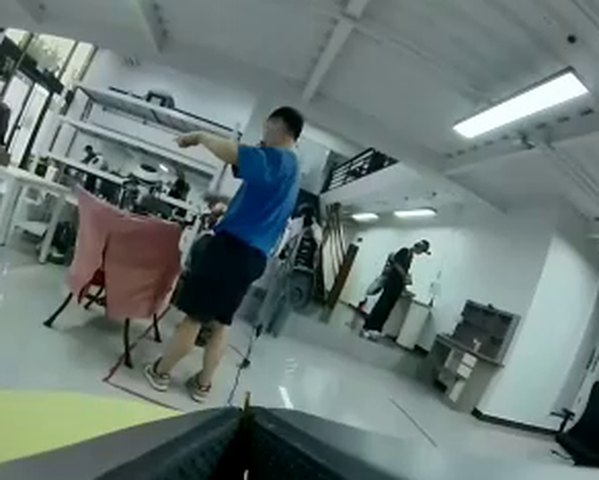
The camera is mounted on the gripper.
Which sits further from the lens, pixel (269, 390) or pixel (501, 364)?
Pixel (501, 364) is further away.
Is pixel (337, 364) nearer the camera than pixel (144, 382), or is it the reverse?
Pixel (144, 382) is closer to the camera.
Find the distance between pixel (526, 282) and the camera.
The camera is 3.91 m from pixel (526, 282).
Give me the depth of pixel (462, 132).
I'd estimate 2.83 m.
